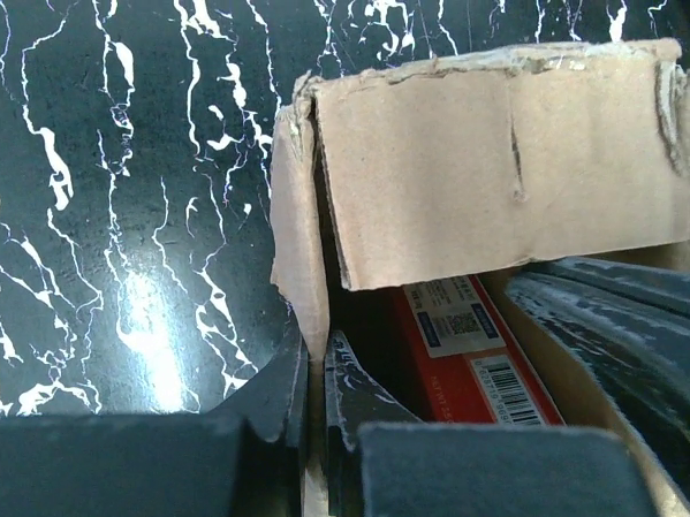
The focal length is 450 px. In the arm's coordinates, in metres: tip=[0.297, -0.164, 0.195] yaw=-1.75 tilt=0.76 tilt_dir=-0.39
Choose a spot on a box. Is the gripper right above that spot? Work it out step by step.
Box: pixel (476, 374)
Spot straight below the gripper: (269, 275)
Error right in the image ~ 0.077 m
Error up in the image ~ -0.027 m
Image right, in the arm's axes = (cos(yaw), sin(yaw)) = (cos(-1.75), sin(-1.75)) = (-0.178, -0.984)
Image up, in the arm's axes = (-sin(yaw), cos(yaw)) = (0.984, -0.178)
Move = error right * image right + error up * image up = 0.077 * (-0.178, -0.984) + (-0.027) * (0.984, -0.178) = (-0.040, -0.071) m
Goal = tip + move = (0.297, -0.164) + (-0.040, -0.071) = (0.257, -0.235) m
Distance to move = sqrt((-0.040)**2 + (-0.071)**2) = 0.081 m
Lined up (within 0.02 m)? 0.081 >= 0.02, so no
